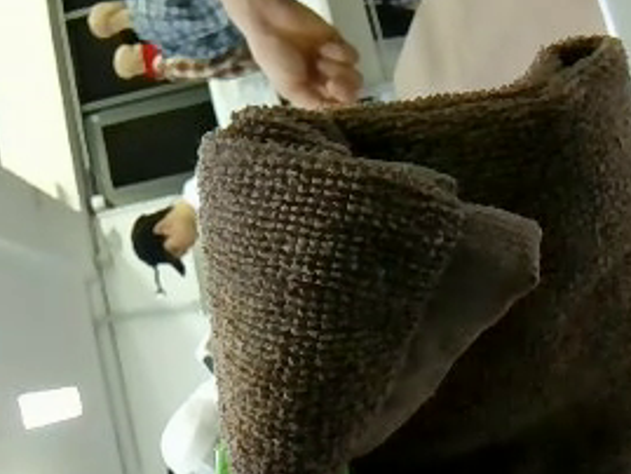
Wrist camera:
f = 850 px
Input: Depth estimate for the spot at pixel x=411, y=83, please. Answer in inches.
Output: 40.9 inches.
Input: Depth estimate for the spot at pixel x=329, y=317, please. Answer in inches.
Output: 4.3 inches.
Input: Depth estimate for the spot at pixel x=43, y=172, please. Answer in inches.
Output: 210.1 inches.
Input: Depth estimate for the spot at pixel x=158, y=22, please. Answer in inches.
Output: 144.7 inches.
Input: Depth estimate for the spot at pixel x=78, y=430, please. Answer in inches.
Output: 191.9 inches.
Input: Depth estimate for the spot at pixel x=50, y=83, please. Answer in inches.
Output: 210.2 inches.
